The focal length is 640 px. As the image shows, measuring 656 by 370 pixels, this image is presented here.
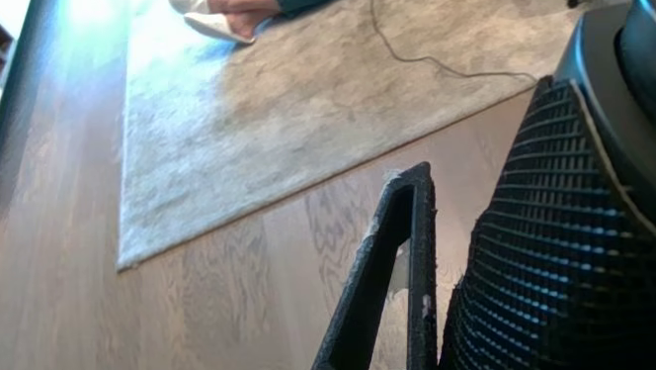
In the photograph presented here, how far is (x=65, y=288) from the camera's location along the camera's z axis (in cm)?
203.8

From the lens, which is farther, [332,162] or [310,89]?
[310,89]

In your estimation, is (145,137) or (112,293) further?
(145,137)

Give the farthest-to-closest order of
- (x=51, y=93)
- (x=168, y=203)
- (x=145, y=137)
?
(x=51, y=93)
(x=145, y=137)
(x=168, y=203)

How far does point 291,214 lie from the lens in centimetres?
182.1

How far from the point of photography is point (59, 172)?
244.5cm

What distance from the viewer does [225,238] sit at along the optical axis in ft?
6.144

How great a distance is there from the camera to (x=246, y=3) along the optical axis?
7.694 ft

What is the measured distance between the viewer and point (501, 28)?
6.313ft

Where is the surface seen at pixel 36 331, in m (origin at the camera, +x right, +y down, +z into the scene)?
(-0.830, 0.428, 1.975)

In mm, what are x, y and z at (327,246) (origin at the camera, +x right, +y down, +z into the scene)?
(4, 163, 1693)

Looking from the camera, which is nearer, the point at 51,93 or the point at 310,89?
the point at 310,89

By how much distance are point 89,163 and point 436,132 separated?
1289mm

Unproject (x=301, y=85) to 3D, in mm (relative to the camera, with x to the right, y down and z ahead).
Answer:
(-77, -326, 2164)

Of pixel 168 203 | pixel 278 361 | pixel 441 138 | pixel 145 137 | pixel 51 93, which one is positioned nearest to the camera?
pixel 278 361

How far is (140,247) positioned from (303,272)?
591mm

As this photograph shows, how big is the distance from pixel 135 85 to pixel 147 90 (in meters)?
0.081

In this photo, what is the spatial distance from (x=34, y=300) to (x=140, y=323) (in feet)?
1.492

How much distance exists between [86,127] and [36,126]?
27.7 cm

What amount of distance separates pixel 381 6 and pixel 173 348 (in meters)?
1.315

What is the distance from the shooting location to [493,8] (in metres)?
1.999

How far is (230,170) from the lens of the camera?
2.046 m

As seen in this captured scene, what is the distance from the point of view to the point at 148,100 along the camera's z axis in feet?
8.193
